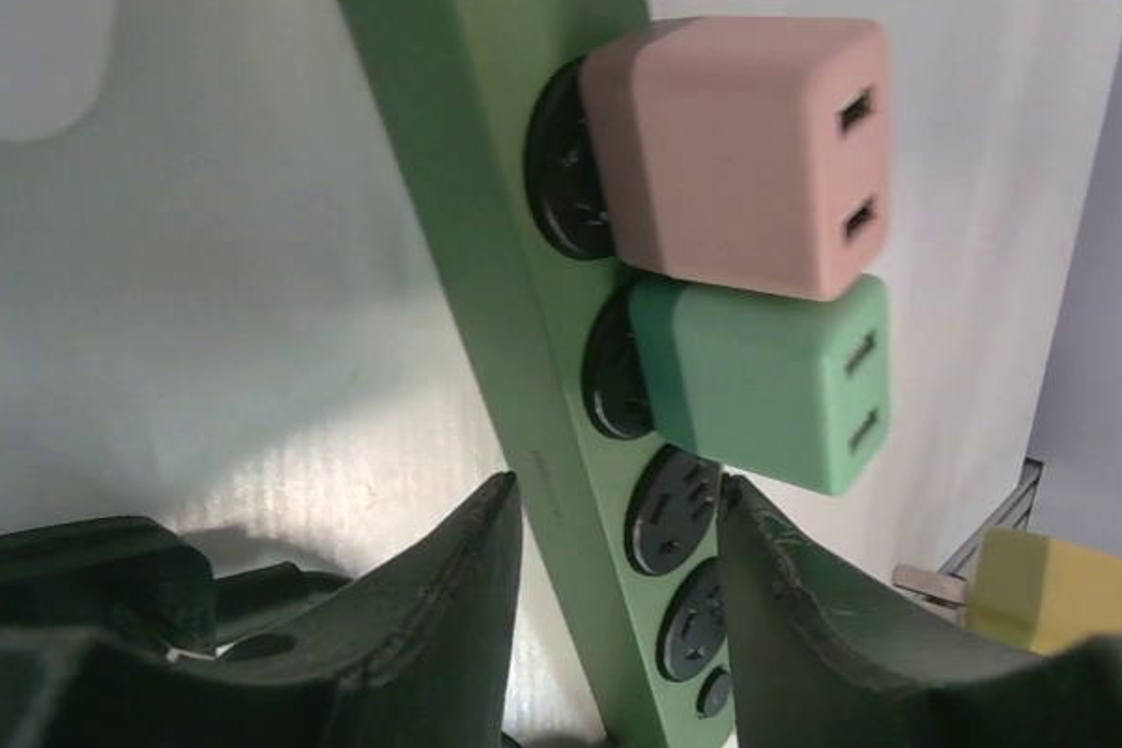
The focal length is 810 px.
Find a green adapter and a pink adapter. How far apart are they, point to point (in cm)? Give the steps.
Green adapter: at (765, 382), depth ≈ 14.6 cm
Pink adapter: at (747, 148), depth ≈ 12.1 cm
Gap across the image ≈ 3.5 cm
Depth gap = 14.6 - 12.1 = 2.5 cm
Distance = √(gap across the image² + depth gap²) = √(3.5² + 2.5²) = 4.3 cm
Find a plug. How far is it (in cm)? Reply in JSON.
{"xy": [1083, 597], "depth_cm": 16.0}
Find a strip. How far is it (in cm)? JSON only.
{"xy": [485, 223], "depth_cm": 14.3}
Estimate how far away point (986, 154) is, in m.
0.401
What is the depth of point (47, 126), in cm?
8.3
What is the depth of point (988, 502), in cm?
60.5
